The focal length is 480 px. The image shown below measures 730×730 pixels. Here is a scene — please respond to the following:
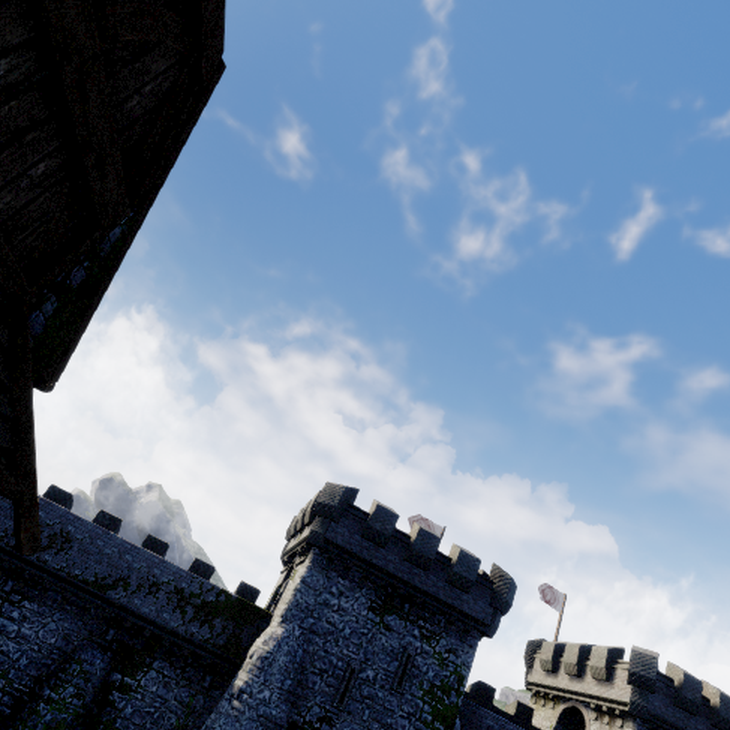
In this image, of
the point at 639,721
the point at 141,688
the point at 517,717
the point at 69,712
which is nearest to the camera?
the point at 69,712

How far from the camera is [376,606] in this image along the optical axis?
22.9 meters

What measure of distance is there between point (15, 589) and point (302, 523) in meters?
13.6

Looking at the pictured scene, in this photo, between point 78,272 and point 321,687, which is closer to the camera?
point 78,272

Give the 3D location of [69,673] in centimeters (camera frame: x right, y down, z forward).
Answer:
(-1268, 1339, 2025)

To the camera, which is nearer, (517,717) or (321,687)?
(321,687)

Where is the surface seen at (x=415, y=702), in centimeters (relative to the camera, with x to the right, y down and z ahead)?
(243, 1602, 2136)

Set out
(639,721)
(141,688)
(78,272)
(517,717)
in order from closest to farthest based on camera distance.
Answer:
1. (78,272)
2. (141,688)
3. (639,721)
4. (517,717)

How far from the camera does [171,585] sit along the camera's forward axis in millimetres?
23159

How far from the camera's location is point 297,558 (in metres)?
26.9

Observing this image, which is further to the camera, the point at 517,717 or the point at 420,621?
the point at 517,717

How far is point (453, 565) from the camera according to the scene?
23.9m

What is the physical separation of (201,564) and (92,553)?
650cm

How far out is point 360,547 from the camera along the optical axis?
77.0 feet

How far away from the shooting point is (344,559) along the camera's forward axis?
23378mm

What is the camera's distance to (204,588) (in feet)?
77.0

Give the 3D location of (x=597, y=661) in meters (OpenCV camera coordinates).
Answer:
(14.15, 18.13, 27.16)

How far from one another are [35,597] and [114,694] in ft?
18.7

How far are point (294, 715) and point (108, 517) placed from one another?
15287 mm

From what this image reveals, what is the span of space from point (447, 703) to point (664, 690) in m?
13.1

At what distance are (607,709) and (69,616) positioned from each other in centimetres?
2898

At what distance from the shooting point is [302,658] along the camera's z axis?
20.9m

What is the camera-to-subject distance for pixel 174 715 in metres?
21.2
